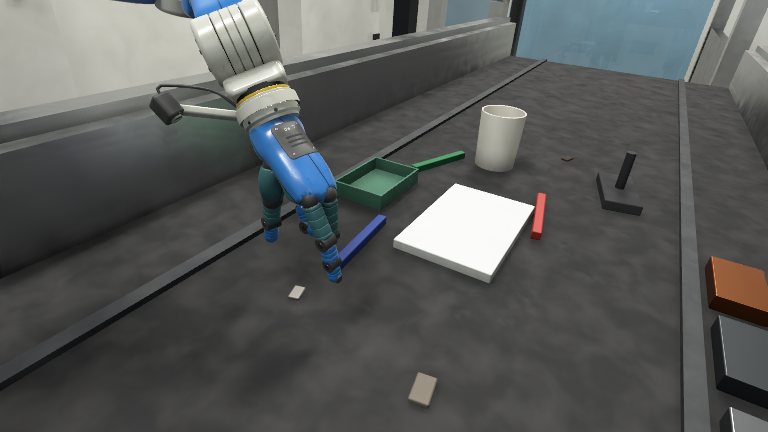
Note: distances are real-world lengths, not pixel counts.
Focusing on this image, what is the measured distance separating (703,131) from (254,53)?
1.238 m

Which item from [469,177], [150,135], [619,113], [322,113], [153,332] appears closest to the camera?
[153,332]

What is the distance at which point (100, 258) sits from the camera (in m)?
0.551

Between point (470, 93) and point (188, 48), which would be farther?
point (188, 48)

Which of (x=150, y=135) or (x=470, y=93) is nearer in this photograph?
(x=150, y=135)

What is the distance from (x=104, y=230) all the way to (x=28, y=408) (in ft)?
0.924

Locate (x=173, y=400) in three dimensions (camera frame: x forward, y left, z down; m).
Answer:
(0.384, 0.184, 0.161)

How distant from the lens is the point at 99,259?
0.549 meters

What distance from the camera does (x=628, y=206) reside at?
0.732 metres

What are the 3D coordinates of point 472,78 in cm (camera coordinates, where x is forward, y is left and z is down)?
(157.7, -31.8, -49.3)

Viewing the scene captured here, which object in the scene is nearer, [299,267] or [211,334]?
[211,334]

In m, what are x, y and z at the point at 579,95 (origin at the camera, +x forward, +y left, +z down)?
(1.448, -0.644, -0.397)

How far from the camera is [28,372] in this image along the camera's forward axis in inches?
15.66

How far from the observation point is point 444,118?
3.659ft

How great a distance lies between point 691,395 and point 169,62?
3505mm

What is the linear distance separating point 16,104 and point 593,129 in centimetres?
269.2

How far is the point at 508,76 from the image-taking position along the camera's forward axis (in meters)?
1.643

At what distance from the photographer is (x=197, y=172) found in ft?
2.308

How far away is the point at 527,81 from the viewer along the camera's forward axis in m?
1.587

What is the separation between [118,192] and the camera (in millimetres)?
599

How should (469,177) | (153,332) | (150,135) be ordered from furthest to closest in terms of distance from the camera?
(469,177), (150,135), (153,332)

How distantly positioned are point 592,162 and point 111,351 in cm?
90.4

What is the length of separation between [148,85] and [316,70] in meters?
0.343
